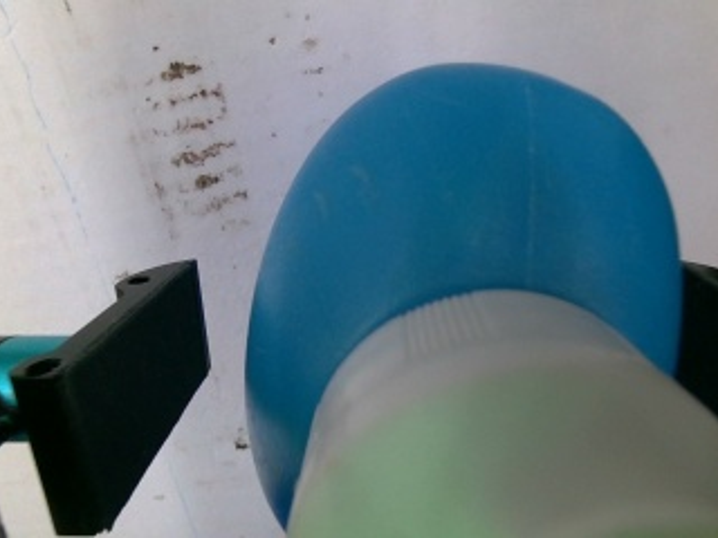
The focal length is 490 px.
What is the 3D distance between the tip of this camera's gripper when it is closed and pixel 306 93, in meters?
0.124

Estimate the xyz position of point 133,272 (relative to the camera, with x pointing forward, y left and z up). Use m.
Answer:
(0.226, 0.102, -0.002)

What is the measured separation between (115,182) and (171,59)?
58 mm

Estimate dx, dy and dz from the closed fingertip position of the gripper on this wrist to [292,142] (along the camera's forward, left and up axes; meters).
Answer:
(0.094, 0.044, 0.061)

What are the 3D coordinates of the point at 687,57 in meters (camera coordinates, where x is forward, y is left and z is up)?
(0.190, -0.134, 0.087)

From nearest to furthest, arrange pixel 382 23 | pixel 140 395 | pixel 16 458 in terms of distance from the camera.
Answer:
pixel 140 395, pixel 382 23, pixel 16 458

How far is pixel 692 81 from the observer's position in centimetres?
19.3

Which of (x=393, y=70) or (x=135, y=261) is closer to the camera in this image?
(x=393, y=70)

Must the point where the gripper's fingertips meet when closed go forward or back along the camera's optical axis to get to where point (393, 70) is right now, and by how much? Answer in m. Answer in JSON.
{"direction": "forward", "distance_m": 0.084}

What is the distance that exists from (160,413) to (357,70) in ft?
0.513

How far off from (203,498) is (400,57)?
240 millimetres

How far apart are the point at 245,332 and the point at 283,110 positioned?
0.336ft

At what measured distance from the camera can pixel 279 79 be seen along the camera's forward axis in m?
0.199

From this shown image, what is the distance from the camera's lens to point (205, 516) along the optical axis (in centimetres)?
26.6

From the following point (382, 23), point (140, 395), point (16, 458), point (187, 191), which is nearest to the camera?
point (140, 395)

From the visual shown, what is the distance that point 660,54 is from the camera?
0.625 feet

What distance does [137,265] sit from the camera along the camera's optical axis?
22.5cm

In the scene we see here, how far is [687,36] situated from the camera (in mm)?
188

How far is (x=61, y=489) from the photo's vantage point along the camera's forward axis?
6.8 centimetres

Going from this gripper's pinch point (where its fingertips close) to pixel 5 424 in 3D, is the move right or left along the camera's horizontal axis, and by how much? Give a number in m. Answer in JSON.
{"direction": "left", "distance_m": 0.066}

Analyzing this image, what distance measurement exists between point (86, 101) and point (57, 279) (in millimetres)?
81

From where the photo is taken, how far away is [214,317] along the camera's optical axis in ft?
0.759

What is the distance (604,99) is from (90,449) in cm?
21.2

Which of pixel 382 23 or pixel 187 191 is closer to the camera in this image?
pixel 382 23

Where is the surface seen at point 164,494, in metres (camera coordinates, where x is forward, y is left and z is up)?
(0.263, 0.102, -0.120)

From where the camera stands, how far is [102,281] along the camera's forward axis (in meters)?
0.229

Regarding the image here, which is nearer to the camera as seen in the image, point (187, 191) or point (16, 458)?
point (187, 191)
